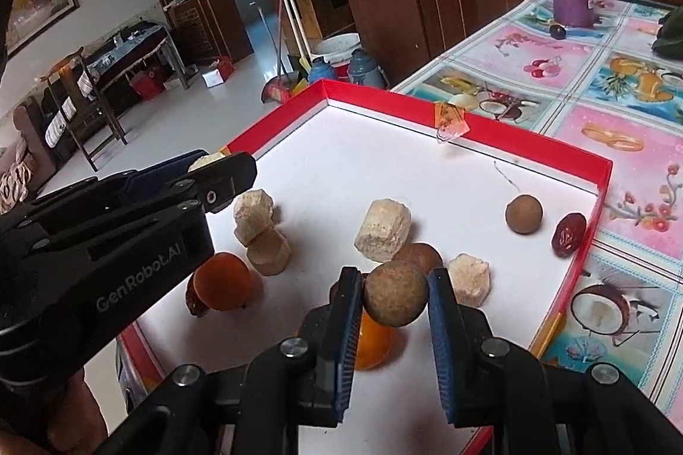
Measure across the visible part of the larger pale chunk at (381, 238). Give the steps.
True size ≈ 3.6 cm
Endpoints: (372, 260), (398, 201)
Size in pixels = √((398 − 372)² + (260 − 201)²) = 64 px
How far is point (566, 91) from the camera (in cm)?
31.4
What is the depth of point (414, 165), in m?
0.261
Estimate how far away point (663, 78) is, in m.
0.300
